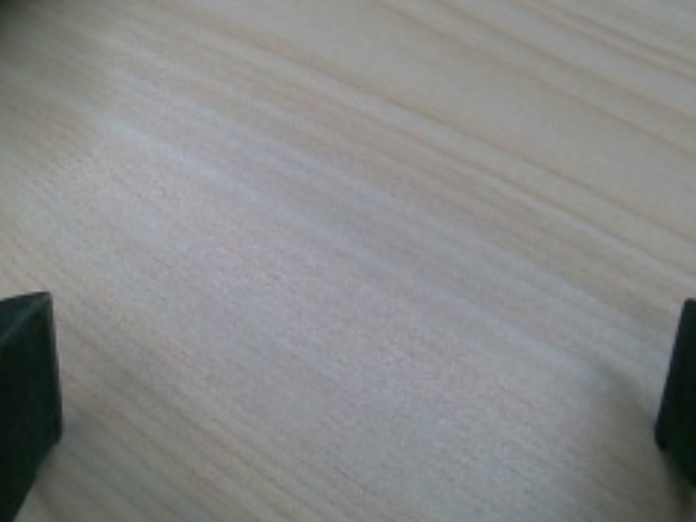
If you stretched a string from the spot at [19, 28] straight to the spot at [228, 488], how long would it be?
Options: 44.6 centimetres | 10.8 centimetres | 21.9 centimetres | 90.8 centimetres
10.8 centimetres
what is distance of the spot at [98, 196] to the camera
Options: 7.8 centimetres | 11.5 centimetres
11.5 centimetres
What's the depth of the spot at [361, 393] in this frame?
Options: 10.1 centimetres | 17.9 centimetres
10.1 centimetres
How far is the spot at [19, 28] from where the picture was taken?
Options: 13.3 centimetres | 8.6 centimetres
13.3 centimetres
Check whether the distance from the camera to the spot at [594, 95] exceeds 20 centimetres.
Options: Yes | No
No
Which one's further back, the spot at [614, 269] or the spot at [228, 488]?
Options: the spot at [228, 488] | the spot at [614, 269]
the spot at [614, 269]
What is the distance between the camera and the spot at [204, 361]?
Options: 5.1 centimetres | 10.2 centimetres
10.2 centimetres
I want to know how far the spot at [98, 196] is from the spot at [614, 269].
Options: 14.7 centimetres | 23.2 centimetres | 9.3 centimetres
9.3 centimetres
